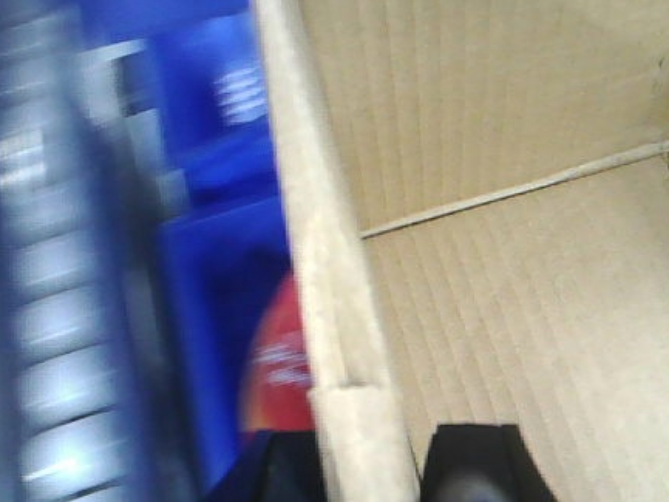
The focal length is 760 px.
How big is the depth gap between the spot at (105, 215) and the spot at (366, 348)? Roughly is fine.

By about 30cm.

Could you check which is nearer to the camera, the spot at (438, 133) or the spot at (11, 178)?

Pretty sure it's the spot at (438, 133).

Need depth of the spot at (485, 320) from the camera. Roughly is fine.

Estimated at 31cm.

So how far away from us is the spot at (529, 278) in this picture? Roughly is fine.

Roughly 31cm.

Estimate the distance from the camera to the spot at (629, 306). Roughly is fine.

Estimated at 30cm.

